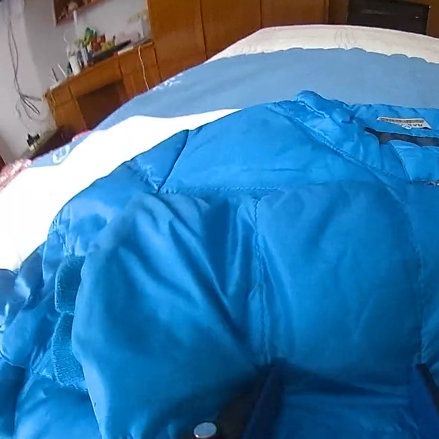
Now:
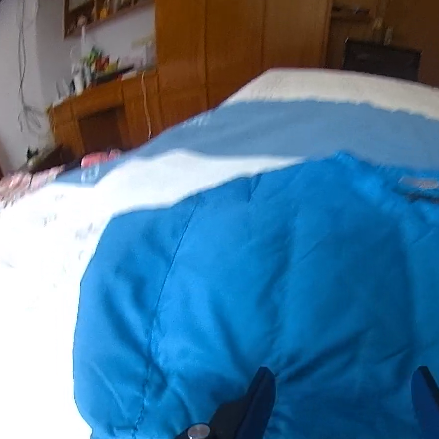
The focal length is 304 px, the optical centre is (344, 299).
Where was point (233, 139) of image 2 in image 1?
[197, 95]
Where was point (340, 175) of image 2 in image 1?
[295, 116]
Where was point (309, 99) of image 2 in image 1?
[294, 50]
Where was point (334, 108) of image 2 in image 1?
[319, 55]
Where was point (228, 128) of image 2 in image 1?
[197, 85]
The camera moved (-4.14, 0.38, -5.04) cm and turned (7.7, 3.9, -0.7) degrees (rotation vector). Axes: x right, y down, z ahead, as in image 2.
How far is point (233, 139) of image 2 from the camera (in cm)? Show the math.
Same point in image 1: (197, 95)
Lens distortion: too large to triangulate
Depth by eye ~ 31.9 cm
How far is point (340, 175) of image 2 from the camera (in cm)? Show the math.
Same point in image 1: (295, 116)
Lens distortion: too large to triangulate
Depth by eye ~ 24.3 cm
